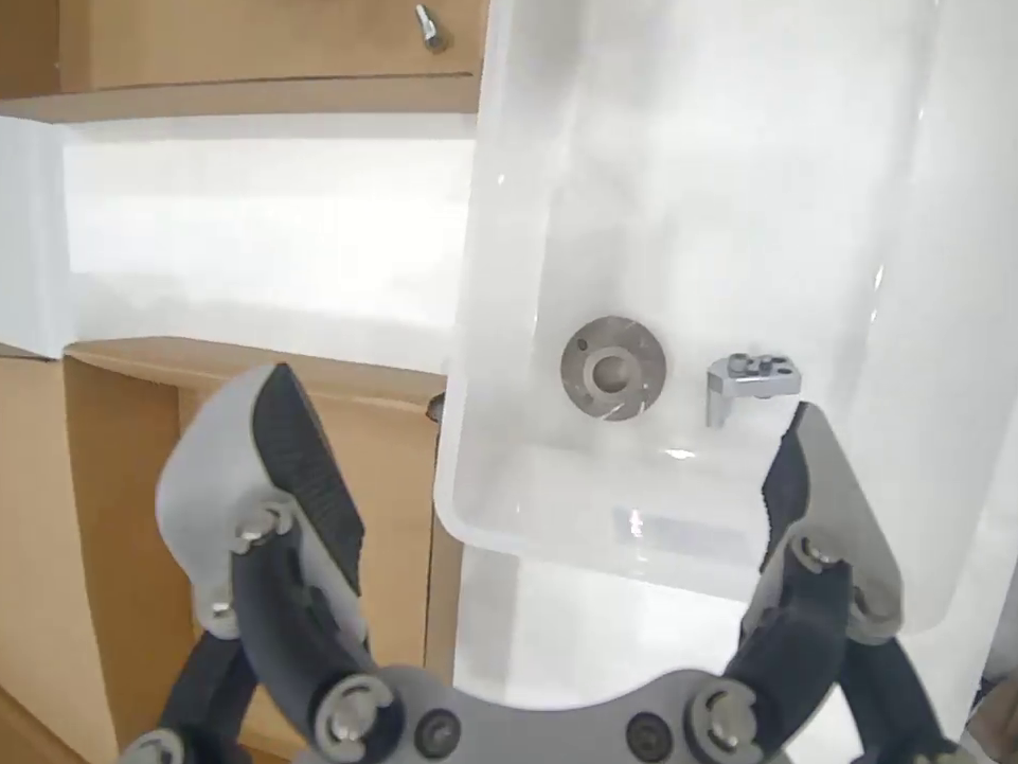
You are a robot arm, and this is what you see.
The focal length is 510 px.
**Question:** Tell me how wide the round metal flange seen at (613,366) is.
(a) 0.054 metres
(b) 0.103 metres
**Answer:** (a)

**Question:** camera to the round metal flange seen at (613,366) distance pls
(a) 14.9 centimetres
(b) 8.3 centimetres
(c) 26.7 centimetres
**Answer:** (c)

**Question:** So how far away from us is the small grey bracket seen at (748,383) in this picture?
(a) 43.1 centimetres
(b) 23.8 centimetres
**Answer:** (b)

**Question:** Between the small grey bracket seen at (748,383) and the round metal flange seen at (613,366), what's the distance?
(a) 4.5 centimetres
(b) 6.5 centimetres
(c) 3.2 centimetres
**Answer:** (b)

